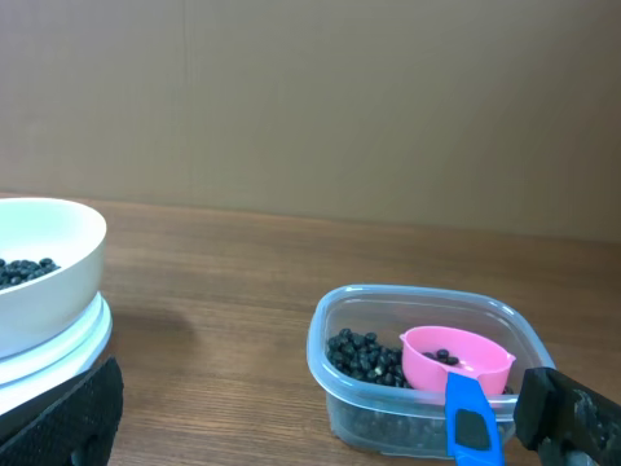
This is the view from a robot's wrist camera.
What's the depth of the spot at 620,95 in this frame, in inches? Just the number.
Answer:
20.9
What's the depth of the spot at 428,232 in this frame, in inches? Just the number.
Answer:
24.0
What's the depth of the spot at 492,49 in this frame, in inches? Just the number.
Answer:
20.5
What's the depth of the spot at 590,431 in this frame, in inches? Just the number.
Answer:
2.8
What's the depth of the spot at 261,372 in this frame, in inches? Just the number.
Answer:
13.7
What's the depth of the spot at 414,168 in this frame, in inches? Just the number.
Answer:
23.5
